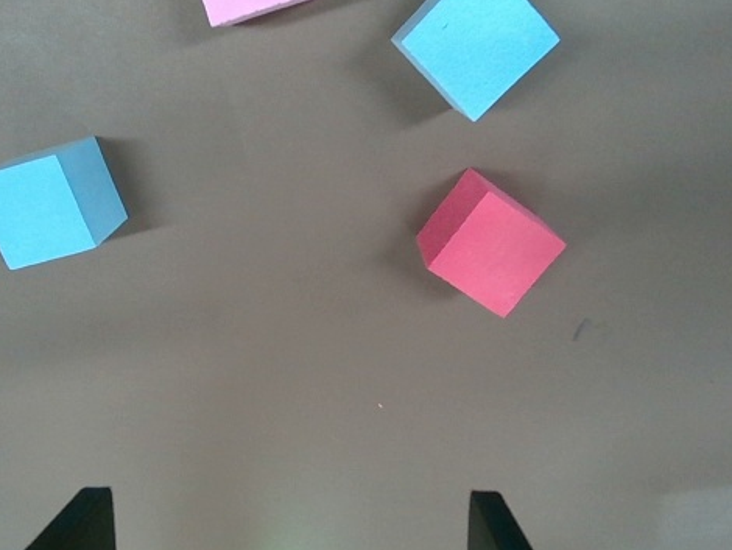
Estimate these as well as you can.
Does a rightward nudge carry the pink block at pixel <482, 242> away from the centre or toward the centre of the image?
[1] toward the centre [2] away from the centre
[2] away from the centre
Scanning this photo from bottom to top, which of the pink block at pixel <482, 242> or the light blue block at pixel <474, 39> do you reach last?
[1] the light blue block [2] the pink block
[1] the light blue block
